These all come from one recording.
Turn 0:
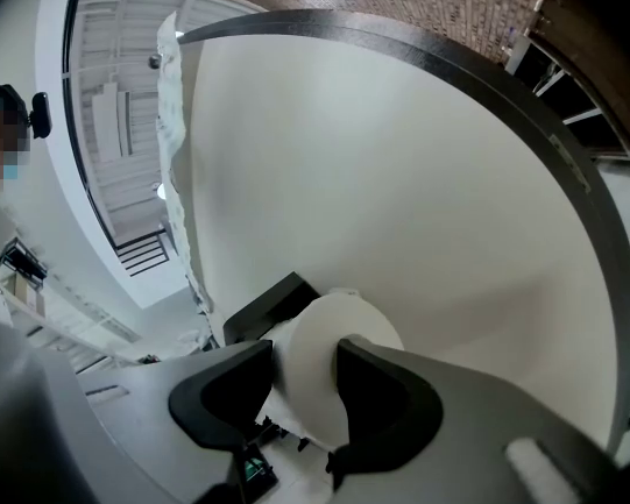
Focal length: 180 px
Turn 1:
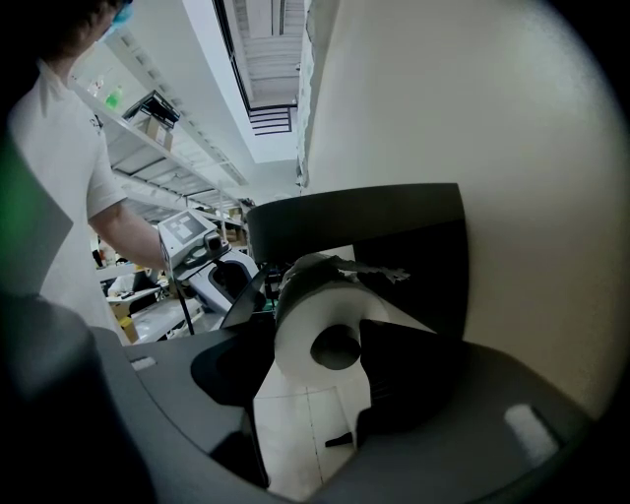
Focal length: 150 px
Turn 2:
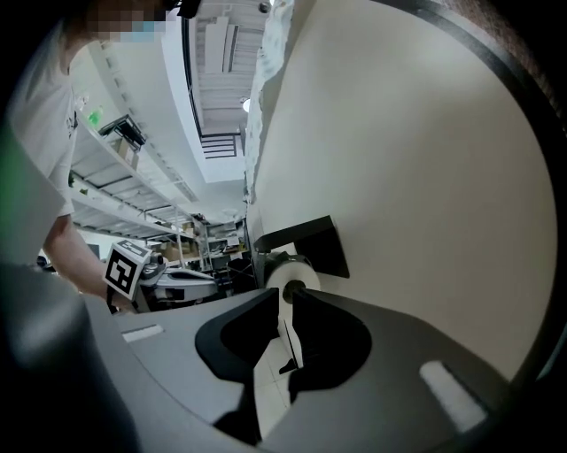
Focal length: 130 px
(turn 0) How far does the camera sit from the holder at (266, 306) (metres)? Approx. 0.167 metres.
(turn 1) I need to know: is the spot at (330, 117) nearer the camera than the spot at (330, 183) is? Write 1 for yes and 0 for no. 1
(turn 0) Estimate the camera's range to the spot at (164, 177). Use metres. Approx. 0.522 metres.
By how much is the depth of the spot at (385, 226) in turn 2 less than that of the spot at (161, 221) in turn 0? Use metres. 2.899 metres.
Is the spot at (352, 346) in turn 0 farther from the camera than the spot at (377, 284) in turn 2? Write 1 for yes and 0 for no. 0
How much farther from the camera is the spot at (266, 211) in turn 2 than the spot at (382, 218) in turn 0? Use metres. 0.519 metres.
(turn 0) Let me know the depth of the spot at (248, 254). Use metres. Approx. 0.279 metres.
